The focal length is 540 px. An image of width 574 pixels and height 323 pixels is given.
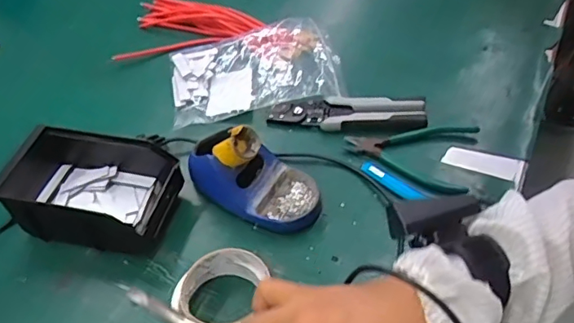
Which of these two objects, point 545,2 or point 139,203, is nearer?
point 139,203

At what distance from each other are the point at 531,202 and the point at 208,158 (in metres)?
0.309

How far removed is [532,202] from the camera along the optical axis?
1.379 feet

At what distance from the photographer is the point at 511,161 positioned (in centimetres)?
60.6

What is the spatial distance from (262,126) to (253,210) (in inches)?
5.81

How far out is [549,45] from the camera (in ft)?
2.430

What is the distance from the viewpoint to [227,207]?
1.898ft

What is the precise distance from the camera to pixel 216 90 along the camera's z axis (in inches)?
27.73

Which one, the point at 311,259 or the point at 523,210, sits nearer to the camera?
the point at 523,210

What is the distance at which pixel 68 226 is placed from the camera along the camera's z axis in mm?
544

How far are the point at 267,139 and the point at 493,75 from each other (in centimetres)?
30.9

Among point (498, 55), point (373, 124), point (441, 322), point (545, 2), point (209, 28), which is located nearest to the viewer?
point (441, 322)

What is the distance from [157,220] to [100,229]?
56mm

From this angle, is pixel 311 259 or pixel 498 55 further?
pixel 498 55

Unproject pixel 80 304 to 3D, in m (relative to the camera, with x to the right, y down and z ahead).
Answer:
(-0.204, 0.142, 0.530)

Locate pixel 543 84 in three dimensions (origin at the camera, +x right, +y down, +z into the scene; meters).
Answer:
(0.326, -0.098, 0.681)

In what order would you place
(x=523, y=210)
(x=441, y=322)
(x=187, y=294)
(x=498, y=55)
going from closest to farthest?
1. (x=441, y=322)
2. (x=523, y=210)
3. (x=187, y=294)
4. (x=498, y=55)

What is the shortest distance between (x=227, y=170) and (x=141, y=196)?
0.106m

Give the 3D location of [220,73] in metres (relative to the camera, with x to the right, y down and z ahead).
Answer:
(-0.090, -0.120, 0.727)

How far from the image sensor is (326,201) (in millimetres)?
587

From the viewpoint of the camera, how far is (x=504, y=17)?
0.966 m

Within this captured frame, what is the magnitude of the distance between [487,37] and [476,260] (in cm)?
47.1

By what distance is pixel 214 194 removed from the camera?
0.580m
